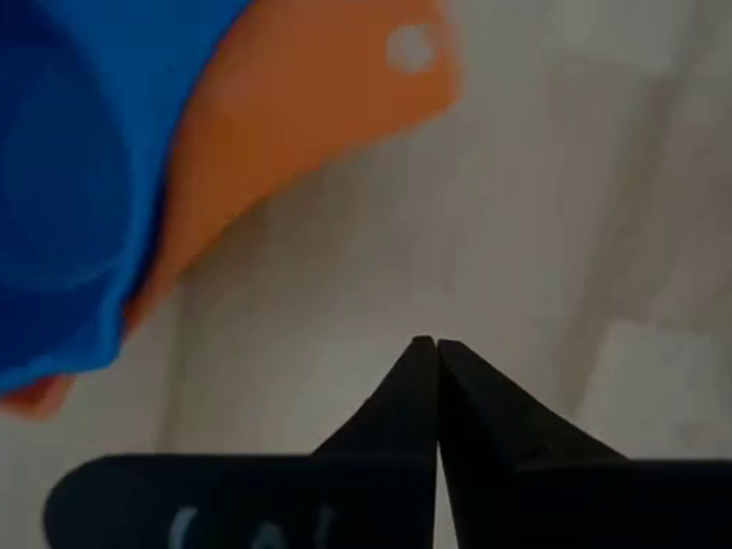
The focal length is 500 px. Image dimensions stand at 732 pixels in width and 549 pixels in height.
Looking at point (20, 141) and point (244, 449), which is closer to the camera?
point (20, 141)

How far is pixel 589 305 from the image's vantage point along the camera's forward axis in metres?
0.16

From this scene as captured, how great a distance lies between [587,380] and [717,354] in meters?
0.05

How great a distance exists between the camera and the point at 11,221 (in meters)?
0.14

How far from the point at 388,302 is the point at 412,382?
2.84 inches

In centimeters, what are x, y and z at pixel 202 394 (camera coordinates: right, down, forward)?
(-4.9, 3.6, 15.2)

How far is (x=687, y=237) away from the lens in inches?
6.27

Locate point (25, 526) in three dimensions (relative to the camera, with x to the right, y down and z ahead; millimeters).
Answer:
(-103, 77, 155)

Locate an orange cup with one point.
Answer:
(305, 105)

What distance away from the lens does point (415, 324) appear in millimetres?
155

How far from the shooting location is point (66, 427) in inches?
5.90

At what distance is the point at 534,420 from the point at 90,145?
0.13m

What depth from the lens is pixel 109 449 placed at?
153mm

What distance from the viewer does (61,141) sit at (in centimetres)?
13.5

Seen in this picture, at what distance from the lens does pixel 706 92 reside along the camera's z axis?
15.0 cm

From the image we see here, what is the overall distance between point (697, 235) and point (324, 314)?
0.419 ft
